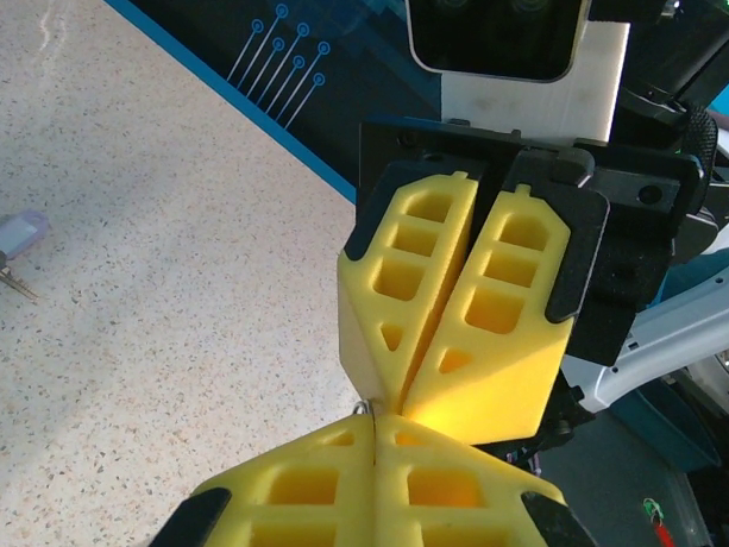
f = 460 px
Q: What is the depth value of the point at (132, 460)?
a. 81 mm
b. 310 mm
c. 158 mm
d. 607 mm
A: b
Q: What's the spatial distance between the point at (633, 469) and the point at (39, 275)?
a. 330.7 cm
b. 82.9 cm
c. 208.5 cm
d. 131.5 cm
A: b
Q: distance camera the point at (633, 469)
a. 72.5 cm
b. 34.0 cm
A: a
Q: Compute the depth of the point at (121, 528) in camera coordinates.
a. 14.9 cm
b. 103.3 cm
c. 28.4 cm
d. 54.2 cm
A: c
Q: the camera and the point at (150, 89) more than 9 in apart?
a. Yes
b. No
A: a
